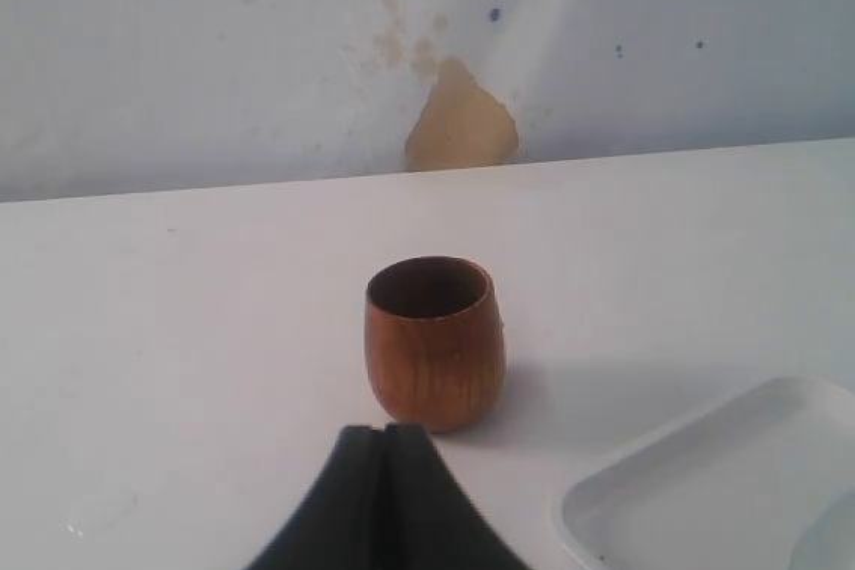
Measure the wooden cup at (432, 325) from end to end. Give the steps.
Real size ~ 9.6 cm
Edge pixels: (427, 256), (441, 432)
Size in the image = sqrt((441 - 427)**2 + (432 - 256)**2) = 177 px
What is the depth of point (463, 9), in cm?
71.4
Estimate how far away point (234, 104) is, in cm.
78.3
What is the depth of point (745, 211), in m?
0.600
